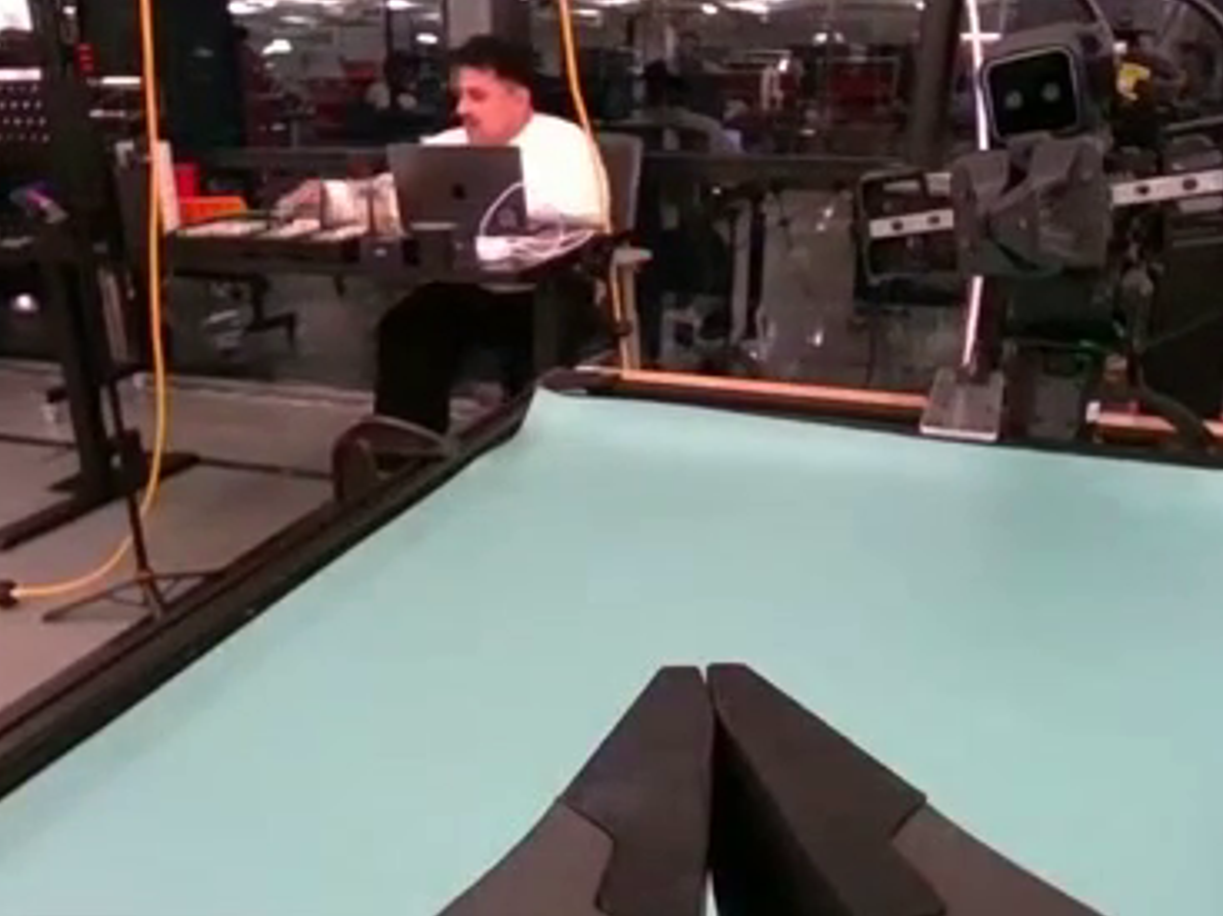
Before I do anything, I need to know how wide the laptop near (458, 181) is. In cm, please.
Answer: 20.1
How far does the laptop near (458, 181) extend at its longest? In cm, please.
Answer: 29.1
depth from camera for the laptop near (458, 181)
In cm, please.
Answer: 242.4
